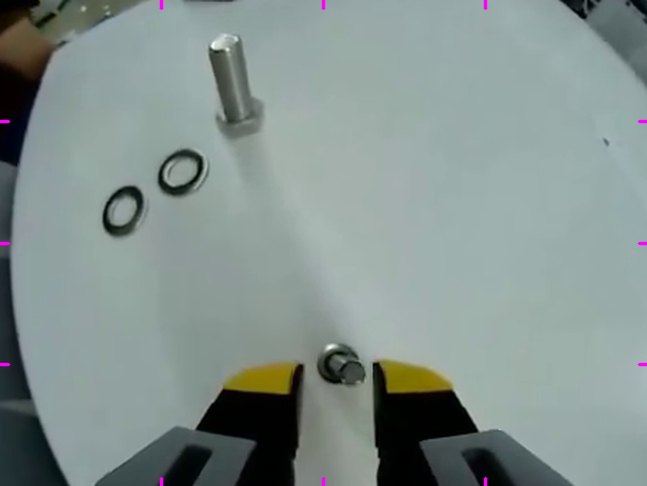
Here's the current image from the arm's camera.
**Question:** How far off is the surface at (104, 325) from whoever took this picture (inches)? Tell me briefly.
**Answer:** Roughly 5.6 inches.

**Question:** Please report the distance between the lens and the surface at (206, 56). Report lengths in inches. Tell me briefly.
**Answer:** 8.8 inches or so.

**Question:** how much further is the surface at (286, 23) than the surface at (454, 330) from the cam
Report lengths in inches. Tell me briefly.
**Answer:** 3.6 inches.

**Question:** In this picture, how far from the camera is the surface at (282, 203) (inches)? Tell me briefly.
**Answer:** Depth: 6.9 inches.

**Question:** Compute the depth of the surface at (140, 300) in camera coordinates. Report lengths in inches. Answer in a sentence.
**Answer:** It's about 5.9 inches away.

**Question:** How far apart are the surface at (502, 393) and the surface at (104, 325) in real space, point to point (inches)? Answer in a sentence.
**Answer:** The distance is about 9.4 inches.

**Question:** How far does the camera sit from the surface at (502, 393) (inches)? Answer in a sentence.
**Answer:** The depth is 5.5 inches.

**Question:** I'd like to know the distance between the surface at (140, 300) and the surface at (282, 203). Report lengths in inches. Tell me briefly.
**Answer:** roughly 4.0 inches

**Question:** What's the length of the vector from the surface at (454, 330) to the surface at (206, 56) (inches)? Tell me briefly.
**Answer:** Around 11.5 inches, point to point.

